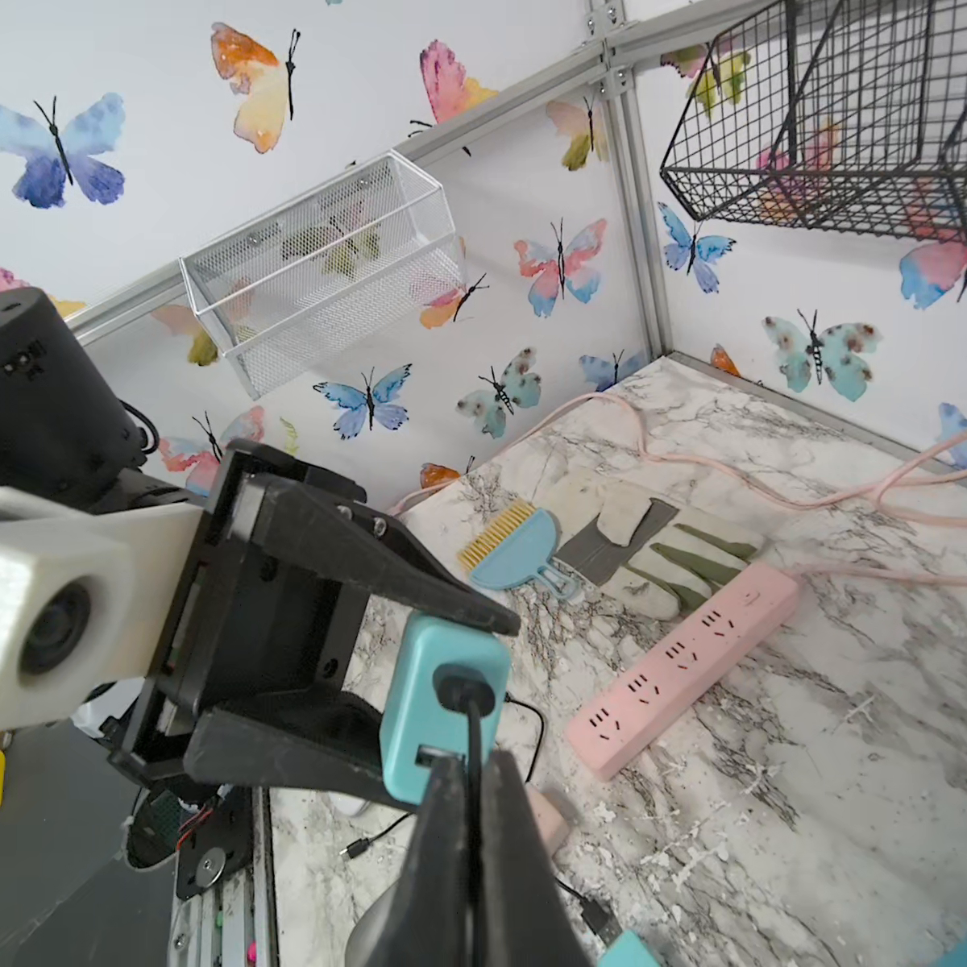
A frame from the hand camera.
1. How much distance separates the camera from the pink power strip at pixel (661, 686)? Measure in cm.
43.5 cm, roughly.
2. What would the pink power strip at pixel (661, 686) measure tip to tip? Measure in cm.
I'd guess 23.0 cm.
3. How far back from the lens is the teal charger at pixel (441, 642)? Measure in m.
Approximately 0.129 m.
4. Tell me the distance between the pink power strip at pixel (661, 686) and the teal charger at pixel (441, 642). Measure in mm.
I'd say 368 mm.
